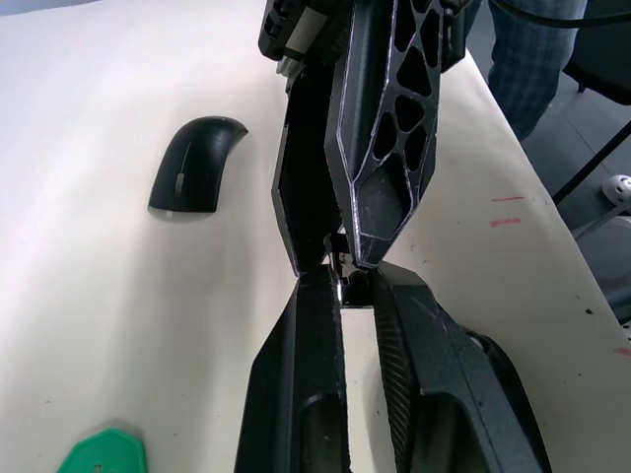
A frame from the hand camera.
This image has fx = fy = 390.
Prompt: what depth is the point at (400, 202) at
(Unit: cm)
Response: 8.9 cm.

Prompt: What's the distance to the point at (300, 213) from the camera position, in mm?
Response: 127 mm.

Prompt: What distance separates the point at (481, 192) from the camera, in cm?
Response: 27.5 cm.

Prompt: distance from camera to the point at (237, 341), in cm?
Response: 23.1 cm.

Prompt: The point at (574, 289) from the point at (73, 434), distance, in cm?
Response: 29.6 cm.

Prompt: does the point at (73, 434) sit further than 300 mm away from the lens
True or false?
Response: False.

